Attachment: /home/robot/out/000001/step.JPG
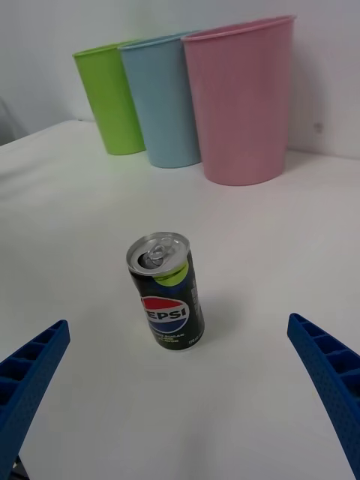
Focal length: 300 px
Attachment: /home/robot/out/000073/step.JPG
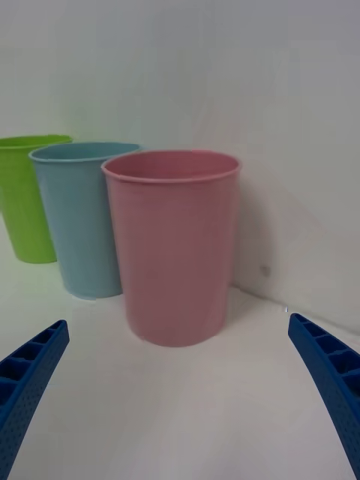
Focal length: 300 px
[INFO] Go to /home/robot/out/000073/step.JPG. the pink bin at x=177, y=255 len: 268 millimeters.
